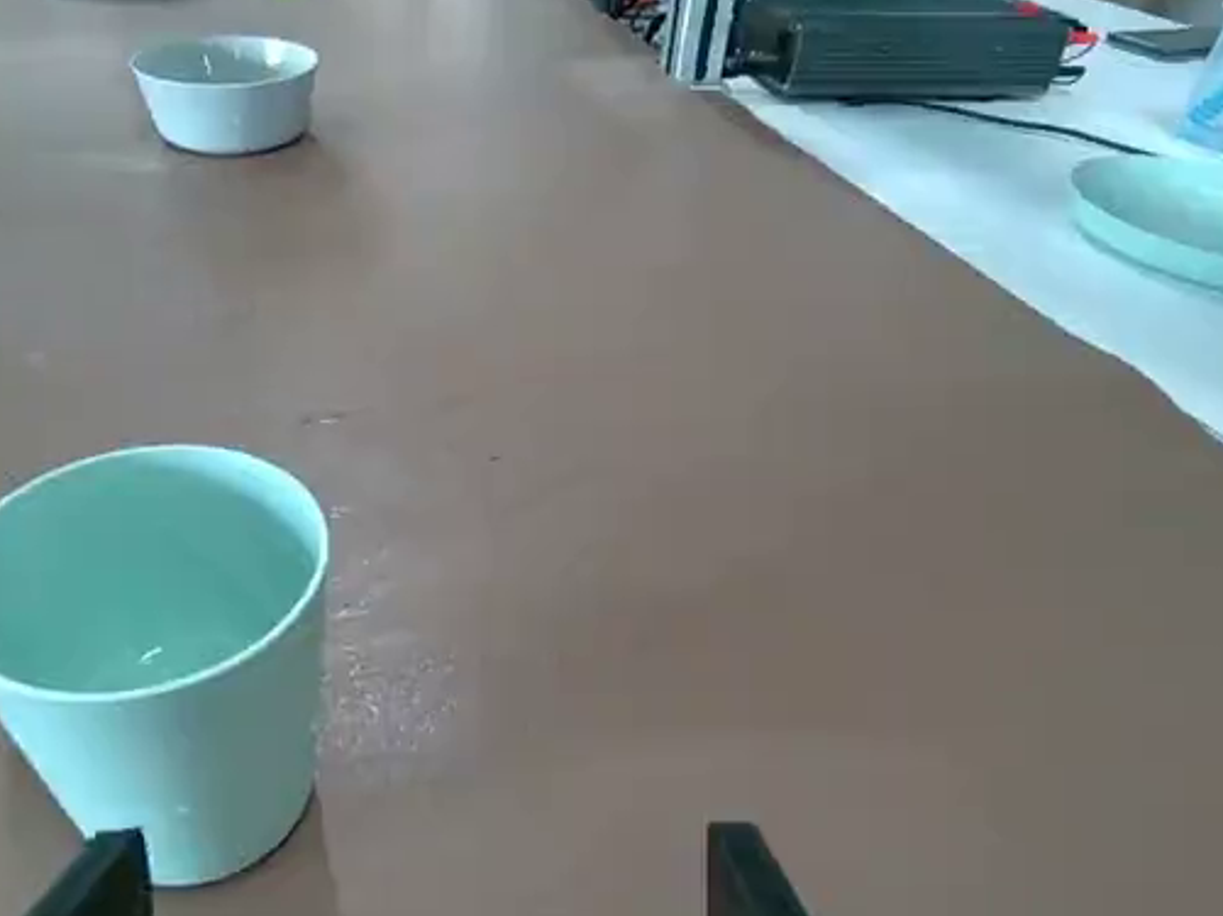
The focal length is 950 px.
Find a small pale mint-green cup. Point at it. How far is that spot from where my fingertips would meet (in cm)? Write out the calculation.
Where the fingertips would meet: pixel (437, 831), depth: about 15.6 cm
Small pale mint-green cup: pixel (130, 607), depth: about 24.2 cm
Forward = object depth - fingertip depth = 24.2 - 15.6 = 8.6 cm
Right of the fingertips: about -8.3 cm
Down from the fingertips: about -2.7 cm
Distance = sqrt(forward^2 + right^2 + down^2) = sqrt(8.6^2 + (-8.3)^2 + (-2.7)^2) = 12.3 cm
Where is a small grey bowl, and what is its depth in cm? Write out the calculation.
Location: (223, 94)
Edges: (142, 94), (311, 94)
Size in pixels = 311 - 142 = 169 px
True size: about 10.4 cm
Depth = focal length * true size / size in pixels = 950 * 10.4 / 169 = 58.5 cm
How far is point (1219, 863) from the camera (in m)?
0.240
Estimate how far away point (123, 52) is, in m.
0.787
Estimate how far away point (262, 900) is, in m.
0.223
